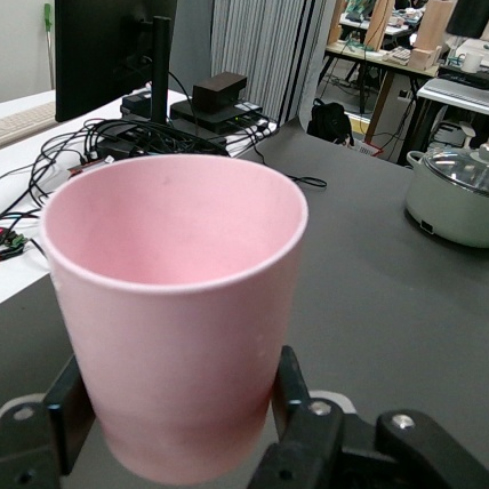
I'm curious how long the pink cup is. Give it in m. Number only.
0.097
Not the length, the width: how wide is the pink cup (m)? Number only.
0.057
please estimate depth for the pink cup
Give it in m. Number only.
0.154
